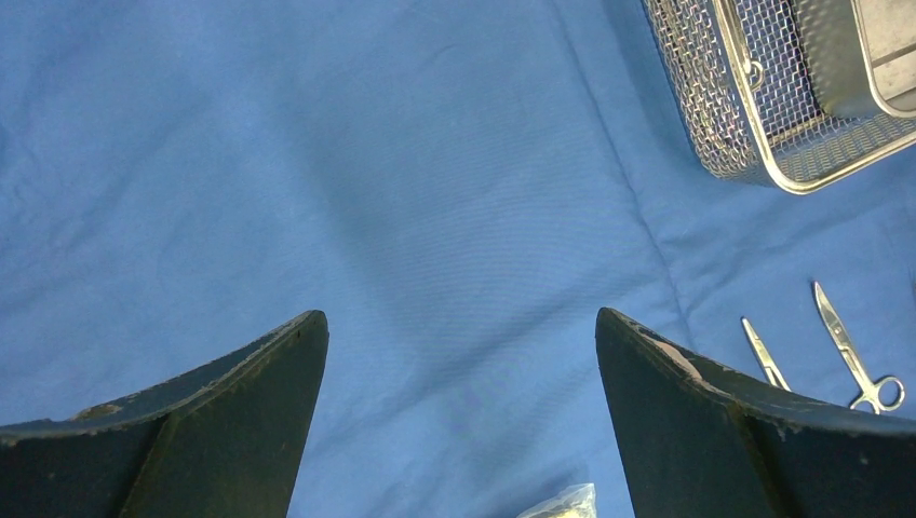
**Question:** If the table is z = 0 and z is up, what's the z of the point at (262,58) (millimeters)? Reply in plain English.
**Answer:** Its height is 0 mm.

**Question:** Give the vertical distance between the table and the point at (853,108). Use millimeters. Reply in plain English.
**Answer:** Its height is 17 mm.

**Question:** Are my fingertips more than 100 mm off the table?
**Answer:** yep

